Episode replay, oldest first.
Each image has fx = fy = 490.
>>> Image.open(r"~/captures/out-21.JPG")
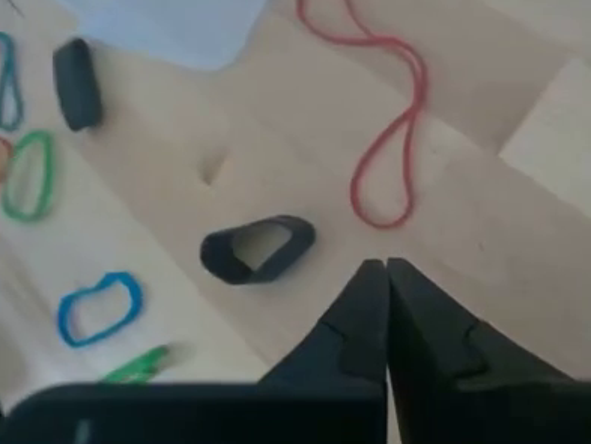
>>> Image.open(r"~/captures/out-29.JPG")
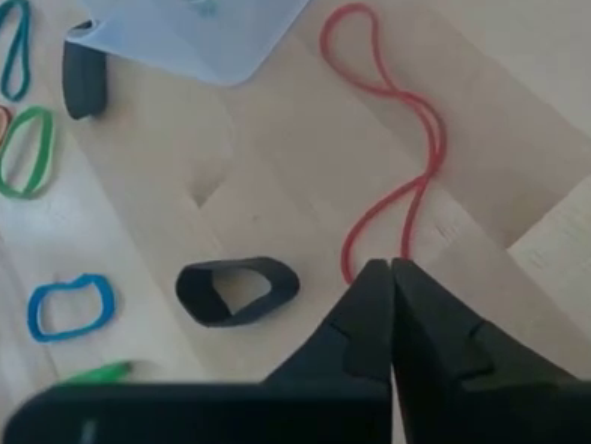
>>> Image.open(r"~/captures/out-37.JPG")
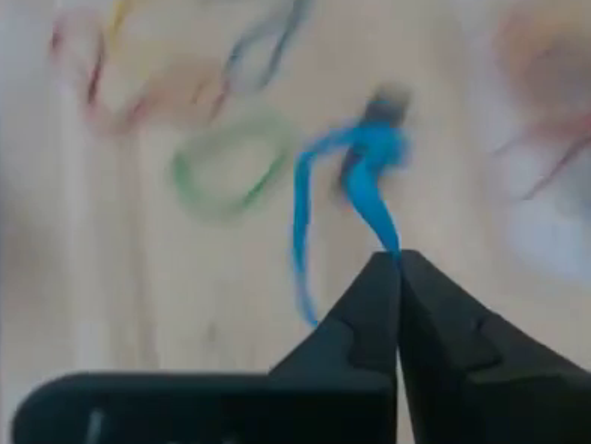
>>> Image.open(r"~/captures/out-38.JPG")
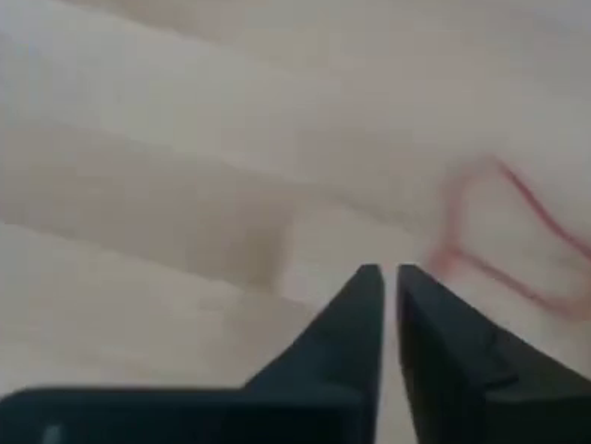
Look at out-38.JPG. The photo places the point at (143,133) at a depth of 20 centimeters.
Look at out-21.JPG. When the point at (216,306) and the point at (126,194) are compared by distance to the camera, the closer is the point at (216,306).
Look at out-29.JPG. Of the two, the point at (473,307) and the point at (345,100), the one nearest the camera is the point at (473,307).
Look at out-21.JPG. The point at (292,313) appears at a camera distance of 23 centimeters.
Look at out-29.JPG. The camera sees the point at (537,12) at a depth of 17 centimeters.
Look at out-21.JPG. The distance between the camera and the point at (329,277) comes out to 22 centimeters.
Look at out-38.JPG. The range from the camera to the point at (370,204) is 20 centimeters.
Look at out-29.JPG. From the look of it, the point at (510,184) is 17 centimeters from the camera.
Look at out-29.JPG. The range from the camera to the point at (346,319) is 8 centimeters.
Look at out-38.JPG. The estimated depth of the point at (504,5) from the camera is 18 centimeters.
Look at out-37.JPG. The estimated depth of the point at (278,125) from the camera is 27 centimeters.
